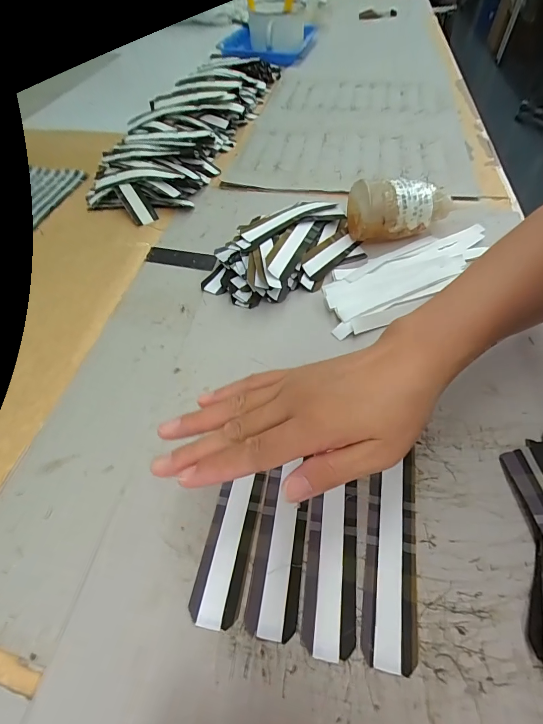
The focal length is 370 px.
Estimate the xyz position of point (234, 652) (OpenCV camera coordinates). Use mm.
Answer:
(-22, 170, 214)

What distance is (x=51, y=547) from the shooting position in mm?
255

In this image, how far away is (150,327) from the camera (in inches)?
15.06

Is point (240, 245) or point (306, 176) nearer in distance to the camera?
point (240, 245)

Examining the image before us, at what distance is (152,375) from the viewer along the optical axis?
34.4cm

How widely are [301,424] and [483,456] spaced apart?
16.8cm

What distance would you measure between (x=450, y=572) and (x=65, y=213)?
597mm

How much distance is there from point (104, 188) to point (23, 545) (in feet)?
1.524

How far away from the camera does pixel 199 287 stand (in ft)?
1.341

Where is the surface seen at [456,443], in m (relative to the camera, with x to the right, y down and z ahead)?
(0.143, 0.064, 0.285)

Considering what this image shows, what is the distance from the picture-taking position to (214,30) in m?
1.110

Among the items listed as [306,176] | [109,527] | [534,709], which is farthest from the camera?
[306,176]

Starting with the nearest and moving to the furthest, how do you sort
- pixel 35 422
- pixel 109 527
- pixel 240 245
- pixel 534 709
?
pixel 534 709
pixel 109 527
pixel 35 422
pixel 240 245

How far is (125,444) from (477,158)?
621 mm

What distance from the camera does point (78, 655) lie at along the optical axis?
0.214 metres

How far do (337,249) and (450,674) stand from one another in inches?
14.87

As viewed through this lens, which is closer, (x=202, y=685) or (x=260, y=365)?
(x=202, y=685)

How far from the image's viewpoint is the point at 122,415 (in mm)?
318

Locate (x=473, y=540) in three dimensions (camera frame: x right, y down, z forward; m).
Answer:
(0.134, 0.119, 0.243)

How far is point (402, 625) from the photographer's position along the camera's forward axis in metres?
0.218

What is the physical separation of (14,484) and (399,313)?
364mm

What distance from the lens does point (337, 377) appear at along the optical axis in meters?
0.212

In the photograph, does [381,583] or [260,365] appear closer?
[381,583]
